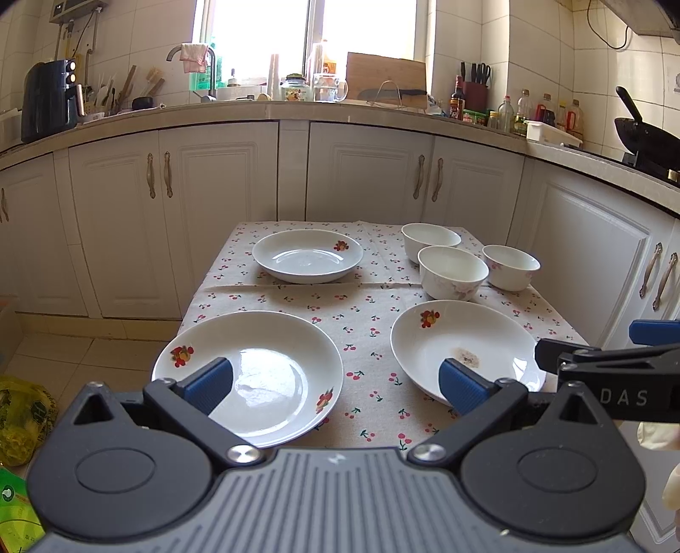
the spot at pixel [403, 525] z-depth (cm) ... 4
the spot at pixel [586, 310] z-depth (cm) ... 70
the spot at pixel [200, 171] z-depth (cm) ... 83
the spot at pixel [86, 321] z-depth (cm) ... 101
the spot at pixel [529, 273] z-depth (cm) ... 44
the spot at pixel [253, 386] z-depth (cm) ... 29
